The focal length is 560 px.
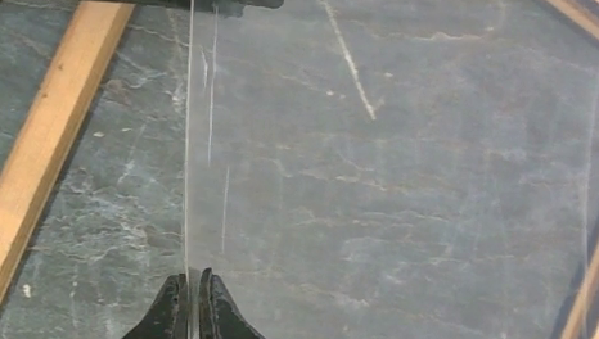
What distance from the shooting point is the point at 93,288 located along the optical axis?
0.23 m

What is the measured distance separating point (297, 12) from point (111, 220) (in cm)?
13.3

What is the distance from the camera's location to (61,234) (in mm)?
226

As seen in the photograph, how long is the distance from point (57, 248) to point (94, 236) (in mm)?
17

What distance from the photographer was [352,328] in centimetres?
29.0

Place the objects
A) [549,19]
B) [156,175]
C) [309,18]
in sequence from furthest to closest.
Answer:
1. [549,19]
2. [309,18]
3. [156,175]

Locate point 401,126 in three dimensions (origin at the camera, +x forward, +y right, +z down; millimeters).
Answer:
(304, 51, -21)

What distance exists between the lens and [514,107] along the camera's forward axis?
13.30 inches

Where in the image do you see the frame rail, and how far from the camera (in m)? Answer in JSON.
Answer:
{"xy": [30, 170], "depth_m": 0.201}

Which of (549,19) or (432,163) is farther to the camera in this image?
(549,19)

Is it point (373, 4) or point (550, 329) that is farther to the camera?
point (550, 329)

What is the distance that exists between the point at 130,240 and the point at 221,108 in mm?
74

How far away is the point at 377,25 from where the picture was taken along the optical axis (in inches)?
11.72

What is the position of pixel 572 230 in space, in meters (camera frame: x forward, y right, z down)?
(0.358, 0.158, 0.038)

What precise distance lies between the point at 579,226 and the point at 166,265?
0.25 metres

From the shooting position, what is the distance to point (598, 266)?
365 millimetres

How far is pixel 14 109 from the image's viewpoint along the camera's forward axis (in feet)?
0.72

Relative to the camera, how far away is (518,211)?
0.34m
